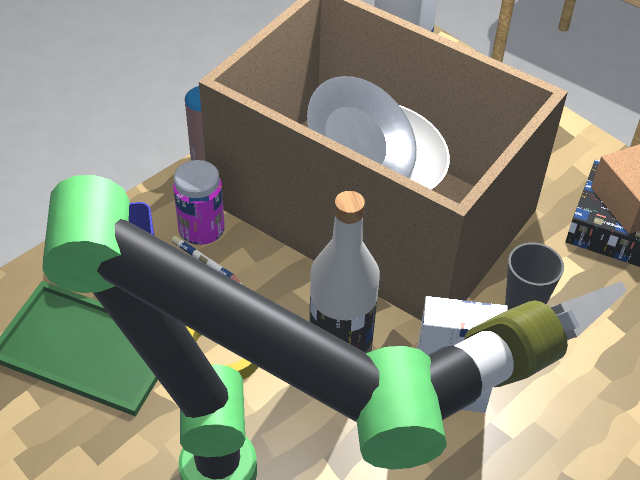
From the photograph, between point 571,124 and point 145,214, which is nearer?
point 145,214

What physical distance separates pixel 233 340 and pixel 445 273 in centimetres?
47.7

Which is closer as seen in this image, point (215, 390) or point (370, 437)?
point (370, 437)

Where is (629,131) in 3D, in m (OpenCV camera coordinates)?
(0.748, -0.262, 2.479)

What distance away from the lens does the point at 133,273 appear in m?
0.81

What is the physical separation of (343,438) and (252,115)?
403 mm

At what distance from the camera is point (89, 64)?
259.5 cm

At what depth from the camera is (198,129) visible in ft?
4.59

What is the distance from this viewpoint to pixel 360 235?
1065 mm

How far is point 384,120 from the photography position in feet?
4.56

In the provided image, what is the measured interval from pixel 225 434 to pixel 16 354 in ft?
1.20

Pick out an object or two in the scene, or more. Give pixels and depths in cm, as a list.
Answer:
- jar [199, 202]: 132.0 cm
- tray [76, 349]: 127.1 cm

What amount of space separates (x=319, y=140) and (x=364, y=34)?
264 millimetres

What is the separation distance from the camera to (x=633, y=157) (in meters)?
1.36

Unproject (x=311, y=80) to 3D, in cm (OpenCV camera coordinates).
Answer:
(-1.2, -23.4, 150.5)

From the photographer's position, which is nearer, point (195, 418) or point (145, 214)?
point (195, 418)

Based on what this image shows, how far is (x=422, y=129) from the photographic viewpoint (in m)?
1.39

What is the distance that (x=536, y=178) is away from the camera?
1356mm
